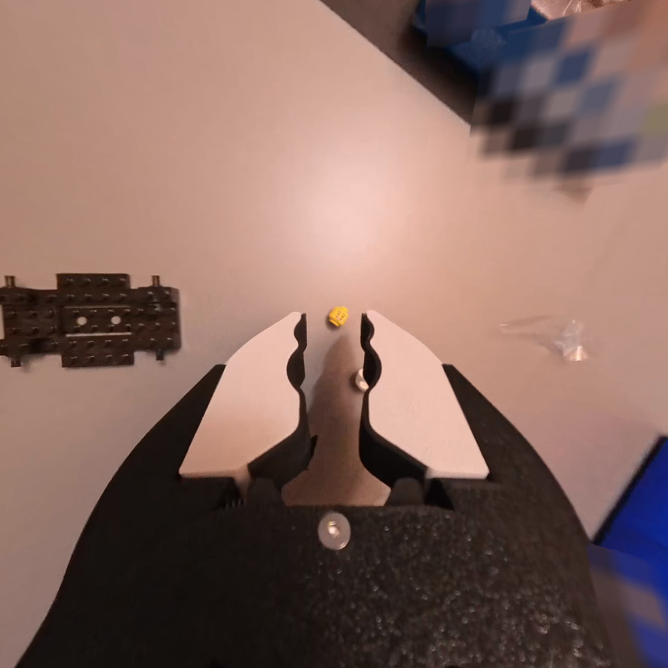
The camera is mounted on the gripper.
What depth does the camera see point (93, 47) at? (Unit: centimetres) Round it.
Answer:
The depth is 14 centimetres.
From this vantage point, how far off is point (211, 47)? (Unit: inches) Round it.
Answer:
I'd estimate 6 inches.
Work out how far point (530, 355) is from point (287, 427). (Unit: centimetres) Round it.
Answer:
They're about 19 centimetres apart.
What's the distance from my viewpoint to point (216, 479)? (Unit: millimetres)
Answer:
The camera is 62 millimetres from point (216, 479).
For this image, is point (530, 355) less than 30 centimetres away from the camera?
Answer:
yes
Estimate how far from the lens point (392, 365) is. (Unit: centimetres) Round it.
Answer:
Point (392, 365) sits about 9 centimetres away.
